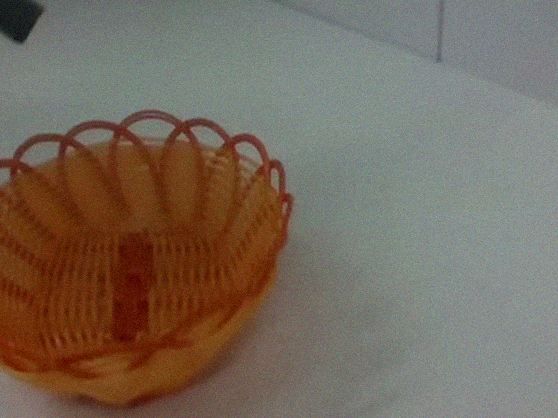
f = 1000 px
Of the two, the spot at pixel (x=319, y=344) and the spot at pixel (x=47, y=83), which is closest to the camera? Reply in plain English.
In this photo, of the spot at pixel (x=319, y=344) and the spot at pixel (x=47, y=83), the one closer to the camera is the spot at pixel (x=319, y=344).
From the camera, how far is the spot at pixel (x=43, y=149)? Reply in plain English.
Looking through the camera, the spot at pixel (x=43, y=149) is about 59 centimetres away.
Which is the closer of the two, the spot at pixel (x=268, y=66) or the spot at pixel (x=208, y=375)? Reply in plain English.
Between the spot at pixel (x=208, y=375) and the spot at pixel (x=268, y=66), the nearer to the camera turns out to be the spot at pixel (x=208, y=375).
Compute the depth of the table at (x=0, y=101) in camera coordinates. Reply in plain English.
Measured from the camera, the table at (x=0, y=101) is 67 centimetres away.
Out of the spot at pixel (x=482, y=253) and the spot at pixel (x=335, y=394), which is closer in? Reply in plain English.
Of the spot at pixel (x=482, y=253) and the spot at pixel (x=335, y=394), the shallower in depth is the spot at pixel (x=335, y=394).
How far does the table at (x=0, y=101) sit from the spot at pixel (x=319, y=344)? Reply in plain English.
The segment joining the spot at pixel (x=319, y=344) and the table at (x=0, y=101) has a length of 35 centimetres.
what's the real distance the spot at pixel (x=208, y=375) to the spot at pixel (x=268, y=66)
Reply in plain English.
distance from the spot at pixel (x=208, y=375) to the spot at pixel (x=268, y=66) is roughly 34 centimetres
